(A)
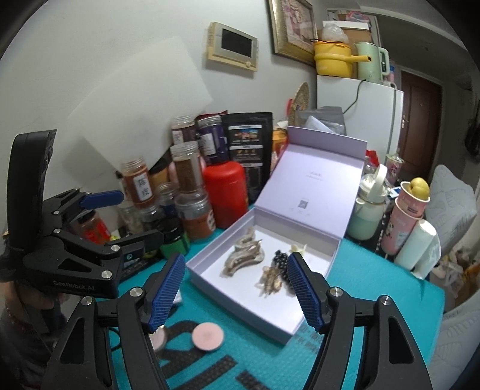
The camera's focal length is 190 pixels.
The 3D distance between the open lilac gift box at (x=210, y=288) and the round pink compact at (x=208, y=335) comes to 3.3 in.
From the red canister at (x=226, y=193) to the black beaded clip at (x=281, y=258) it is 7.3 in.
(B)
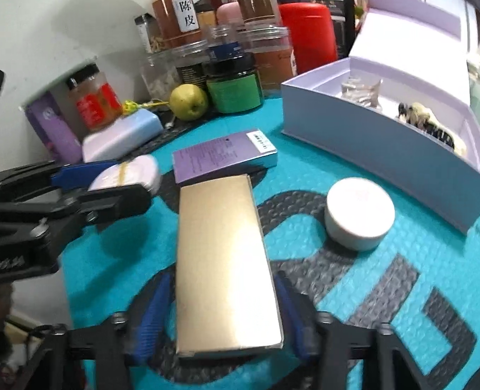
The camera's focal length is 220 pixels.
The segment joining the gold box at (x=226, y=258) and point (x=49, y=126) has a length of 13.5 in.
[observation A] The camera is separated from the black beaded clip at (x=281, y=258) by 13.9 in.
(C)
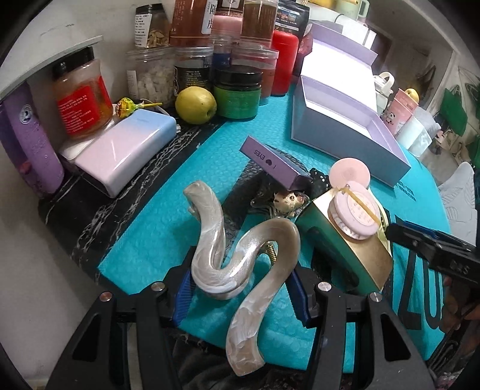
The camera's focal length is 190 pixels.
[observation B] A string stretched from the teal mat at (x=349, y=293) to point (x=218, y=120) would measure 9.8 in.
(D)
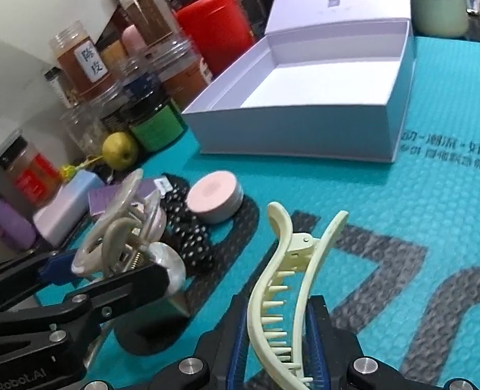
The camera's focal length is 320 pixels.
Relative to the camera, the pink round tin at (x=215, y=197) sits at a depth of 10.9 in.
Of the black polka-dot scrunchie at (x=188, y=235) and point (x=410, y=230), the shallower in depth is point (x=410, y=230).
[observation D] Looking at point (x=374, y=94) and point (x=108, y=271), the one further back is point (x=374, y=94).
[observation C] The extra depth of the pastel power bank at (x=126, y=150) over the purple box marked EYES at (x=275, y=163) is 1.1 in.
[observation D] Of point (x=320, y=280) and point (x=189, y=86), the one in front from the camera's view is point (x=320, y=280).
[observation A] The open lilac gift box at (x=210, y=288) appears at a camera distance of 11.4 in.
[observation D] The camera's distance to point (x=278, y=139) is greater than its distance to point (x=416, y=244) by 4.4 in.
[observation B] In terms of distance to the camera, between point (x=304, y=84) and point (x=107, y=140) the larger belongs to point (x=107, y=140).
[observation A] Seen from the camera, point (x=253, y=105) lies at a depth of 26.6 in.
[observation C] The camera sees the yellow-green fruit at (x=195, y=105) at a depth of 8.2 in.
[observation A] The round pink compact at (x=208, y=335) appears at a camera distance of 9.2 in.
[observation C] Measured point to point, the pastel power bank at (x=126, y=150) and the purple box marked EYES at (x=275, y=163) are 5.7 in apart.
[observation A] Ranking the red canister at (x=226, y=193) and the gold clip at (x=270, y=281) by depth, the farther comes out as the red canister.
